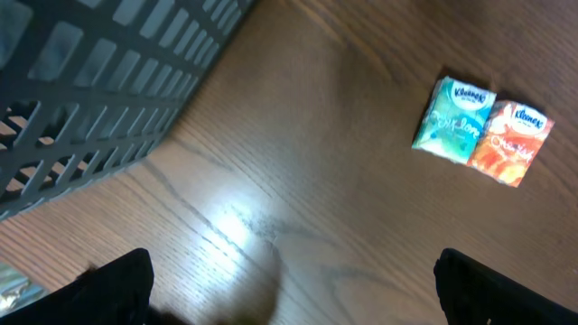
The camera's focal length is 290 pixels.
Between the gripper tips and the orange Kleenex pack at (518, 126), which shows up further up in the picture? The orange Kleenex pack at (518, 126)
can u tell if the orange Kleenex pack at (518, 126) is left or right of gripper right
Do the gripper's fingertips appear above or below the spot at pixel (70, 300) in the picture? Above
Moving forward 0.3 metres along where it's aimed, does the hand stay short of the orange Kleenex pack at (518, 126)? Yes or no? No
